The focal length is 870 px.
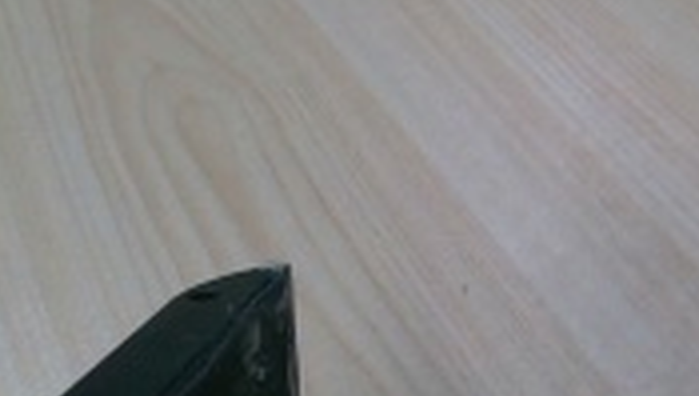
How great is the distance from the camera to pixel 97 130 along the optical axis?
205 millimetres

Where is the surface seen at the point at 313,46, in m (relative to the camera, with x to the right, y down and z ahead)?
(-0.007, -0.035, 0.207)

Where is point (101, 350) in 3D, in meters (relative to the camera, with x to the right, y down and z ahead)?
(-0.044, 0.028, 0.171)

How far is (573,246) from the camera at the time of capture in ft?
0.53

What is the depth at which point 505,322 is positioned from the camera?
15.5 cm

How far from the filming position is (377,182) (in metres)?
0.18

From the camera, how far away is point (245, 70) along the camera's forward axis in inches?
8.14

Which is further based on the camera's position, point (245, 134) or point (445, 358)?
point (245, 134)

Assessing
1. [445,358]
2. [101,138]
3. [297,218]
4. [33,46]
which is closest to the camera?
[445,358]

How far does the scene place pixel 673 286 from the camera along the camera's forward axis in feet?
0.50

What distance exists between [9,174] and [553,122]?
0.11 metres

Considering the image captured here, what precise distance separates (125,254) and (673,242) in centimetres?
10.6

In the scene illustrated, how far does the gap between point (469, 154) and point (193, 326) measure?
10.4 cm

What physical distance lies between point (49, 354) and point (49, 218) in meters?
0.03

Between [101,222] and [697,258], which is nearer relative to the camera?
[697,258]

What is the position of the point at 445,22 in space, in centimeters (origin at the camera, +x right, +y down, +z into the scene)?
(2.3, -4.1, 20.4)

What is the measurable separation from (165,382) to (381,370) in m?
0.08

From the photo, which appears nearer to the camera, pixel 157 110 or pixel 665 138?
pixel 665 138

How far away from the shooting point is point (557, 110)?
18.2 centimetres

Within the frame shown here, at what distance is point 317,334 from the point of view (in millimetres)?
163

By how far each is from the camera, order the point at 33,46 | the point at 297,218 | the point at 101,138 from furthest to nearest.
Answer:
the point at 33,46 → the point at 101,138 → the point at 297,218

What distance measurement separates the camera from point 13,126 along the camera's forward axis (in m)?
0.21

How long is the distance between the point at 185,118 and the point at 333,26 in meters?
0.04
